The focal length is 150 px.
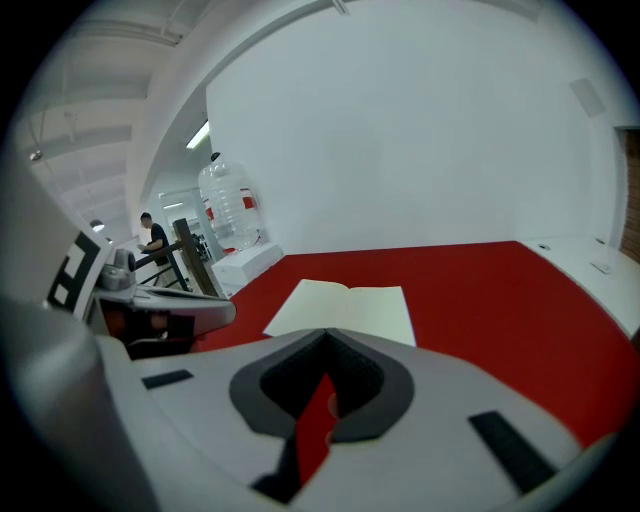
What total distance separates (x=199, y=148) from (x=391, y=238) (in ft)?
15.936

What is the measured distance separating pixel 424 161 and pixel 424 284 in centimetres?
45.7

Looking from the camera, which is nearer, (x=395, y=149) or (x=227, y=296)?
(x=395, y=149)

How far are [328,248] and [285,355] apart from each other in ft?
2.292

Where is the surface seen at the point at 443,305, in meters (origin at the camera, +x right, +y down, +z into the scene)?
(0.280, 0.119, 0.285)

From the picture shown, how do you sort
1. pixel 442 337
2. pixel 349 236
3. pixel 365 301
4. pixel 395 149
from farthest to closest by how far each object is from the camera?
pixel 349 236
pixel 395 149
pixel 365 301
pixel 442 337

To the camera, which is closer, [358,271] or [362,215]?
[358,271]

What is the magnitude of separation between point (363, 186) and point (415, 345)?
0.572m

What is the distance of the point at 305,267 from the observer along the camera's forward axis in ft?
2.175

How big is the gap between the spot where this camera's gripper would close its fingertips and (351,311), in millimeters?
264

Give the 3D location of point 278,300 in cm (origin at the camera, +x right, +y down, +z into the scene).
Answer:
(-14.2, 15.0, 46.6)

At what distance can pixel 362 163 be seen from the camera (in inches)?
21.51

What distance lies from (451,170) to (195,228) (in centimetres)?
593.9

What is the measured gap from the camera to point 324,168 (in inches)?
23.92

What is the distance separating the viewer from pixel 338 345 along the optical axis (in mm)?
82

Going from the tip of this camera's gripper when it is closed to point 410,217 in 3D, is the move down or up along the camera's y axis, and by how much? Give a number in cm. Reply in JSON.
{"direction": "up", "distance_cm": 20.3}

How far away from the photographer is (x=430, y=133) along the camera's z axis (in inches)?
15.87

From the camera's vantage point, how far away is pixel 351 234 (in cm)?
68.3

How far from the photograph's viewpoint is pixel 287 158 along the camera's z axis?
644 mm

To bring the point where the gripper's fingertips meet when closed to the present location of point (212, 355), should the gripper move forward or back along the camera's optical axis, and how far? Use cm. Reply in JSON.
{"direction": "back", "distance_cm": 5.4}

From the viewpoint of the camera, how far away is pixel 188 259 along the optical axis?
5.224 feet

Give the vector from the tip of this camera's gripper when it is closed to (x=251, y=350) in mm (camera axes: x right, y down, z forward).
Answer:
(-28, -5, -43)

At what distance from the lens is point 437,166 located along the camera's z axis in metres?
0.444

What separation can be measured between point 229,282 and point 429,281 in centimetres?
85.9

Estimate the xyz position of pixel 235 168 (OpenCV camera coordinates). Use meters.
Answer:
(-0.439, -0.433, 0.642)

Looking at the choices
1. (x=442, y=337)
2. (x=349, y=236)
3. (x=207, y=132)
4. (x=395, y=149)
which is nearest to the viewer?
(x=442, y=337)

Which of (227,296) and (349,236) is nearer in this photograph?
(349,236)
